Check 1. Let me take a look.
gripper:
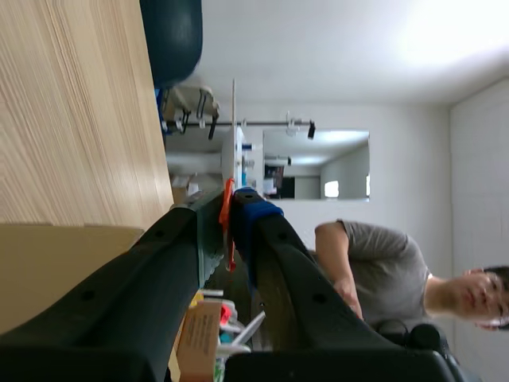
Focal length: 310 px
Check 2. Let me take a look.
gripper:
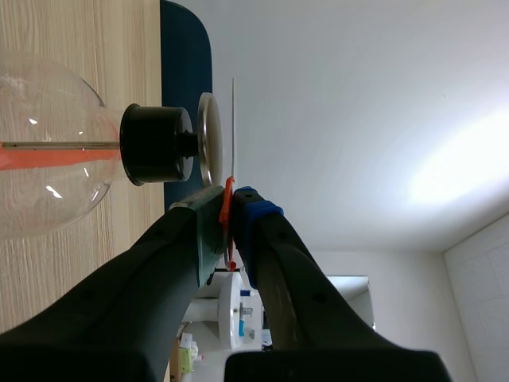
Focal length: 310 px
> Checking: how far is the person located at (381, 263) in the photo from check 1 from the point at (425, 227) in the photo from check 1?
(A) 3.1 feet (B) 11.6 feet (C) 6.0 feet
C
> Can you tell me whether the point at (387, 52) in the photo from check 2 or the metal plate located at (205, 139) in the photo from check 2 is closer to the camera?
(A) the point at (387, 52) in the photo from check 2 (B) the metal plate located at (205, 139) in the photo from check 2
B
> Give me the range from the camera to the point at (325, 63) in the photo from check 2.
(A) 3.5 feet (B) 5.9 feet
A
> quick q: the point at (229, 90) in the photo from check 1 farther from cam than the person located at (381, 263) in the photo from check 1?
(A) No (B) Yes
B
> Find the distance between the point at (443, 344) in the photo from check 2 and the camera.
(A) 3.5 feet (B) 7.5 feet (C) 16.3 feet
B
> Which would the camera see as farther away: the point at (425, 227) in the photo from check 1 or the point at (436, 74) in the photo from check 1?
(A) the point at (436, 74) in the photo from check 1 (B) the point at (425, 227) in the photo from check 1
B
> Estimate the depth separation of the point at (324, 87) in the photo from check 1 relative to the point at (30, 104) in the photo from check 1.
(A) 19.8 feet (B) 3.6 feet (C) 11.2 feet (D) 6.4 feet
D
